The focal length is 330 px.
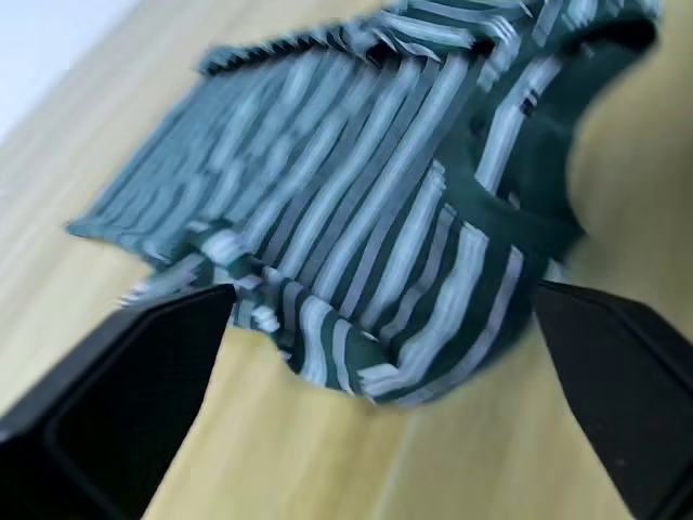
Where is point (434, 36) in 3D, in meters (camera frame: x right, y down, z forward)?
(0.055, -0.165, 0.225)

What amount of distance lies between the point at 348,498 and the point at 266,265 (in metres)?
0.123

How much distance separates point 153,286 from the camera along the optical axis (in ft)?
0.671

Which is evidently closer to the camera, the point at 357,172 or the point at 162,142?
the point at 357,172

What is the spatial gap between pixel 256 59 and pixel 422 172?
241mm

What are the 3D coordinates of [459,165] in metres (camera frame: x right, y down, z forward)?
(0.057, -0.060, 0.177)

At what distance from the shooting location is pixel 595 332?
6.9 cm

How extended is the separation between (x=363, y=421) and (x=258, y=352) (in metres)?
0.073

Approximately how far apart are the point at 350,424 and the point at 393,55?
25.5cm

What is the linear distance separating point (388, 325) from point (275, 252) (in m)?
0.089

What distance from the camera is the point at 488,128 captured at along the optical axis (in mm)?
176

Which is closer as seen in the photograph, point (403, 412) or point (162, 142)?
point (403, 412)

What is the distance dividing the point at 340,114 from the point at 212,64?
0.204 meters

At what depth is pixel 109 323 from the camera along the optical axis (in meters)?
0.061

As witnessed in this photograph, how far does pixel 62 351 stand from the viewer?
236 mm

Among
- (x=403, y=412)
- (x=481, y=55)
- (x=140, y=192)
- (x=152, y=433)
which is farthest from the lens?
(x=140, y=192)

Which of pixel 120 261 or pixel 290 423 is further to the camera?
pixel 120 261

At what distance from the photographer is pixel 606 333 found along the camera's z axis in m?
0.066

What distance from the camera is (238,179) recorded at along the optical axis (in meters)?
0.250

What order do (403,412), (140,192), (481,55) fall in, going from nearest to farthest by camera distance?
(403,412) → (481,55) → (140,192)

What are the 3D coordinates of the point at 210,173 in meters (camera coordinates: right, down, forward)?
(-0.116, -0.083, 0.265)

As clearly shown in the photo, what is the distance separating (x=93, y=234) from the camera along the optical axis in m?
0.287

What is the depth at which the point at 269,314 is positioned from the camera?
16.6cm
